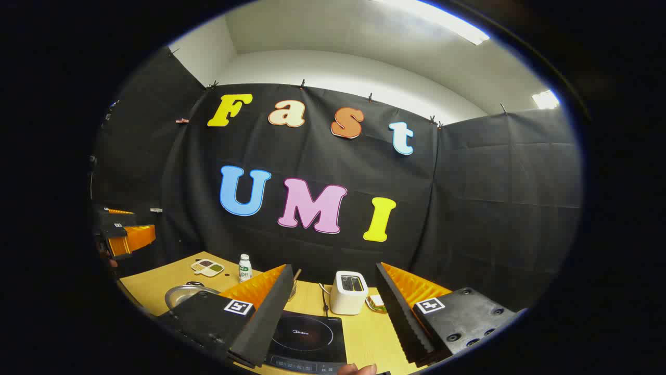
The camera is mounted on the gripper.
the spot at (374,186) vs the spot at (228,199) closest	spot at (228,199)
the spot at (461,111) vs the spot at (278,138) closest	spot at (278,138)
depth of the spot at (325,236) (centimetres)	101.2
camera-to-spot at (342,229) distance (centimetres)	103.5
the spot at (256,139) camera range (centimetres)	98.0
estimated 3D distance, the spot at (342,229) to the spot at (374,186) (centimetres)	39.1
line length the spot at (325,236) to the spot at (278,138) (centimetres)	78.3
